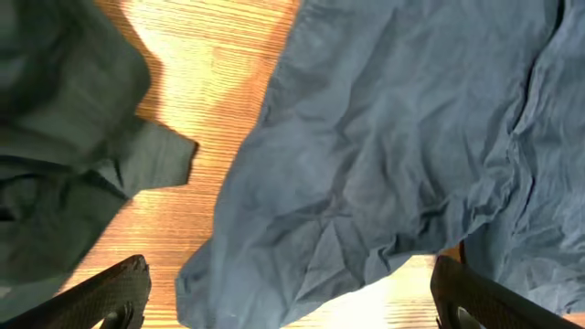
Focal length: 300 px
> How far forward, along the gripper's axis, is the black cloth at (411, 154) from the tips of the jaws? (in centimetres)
18 centimetres.
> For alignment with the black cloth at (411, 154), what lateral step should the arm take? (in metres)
Right: 0.11 metres.
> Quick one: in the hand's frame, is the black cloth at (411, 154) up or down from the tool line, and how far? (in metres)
Down: 0.04 metres.
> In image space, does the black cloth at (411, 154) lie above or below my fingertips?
Above.
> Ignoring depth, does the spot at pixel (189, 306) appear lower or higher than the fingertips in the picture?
Lower.
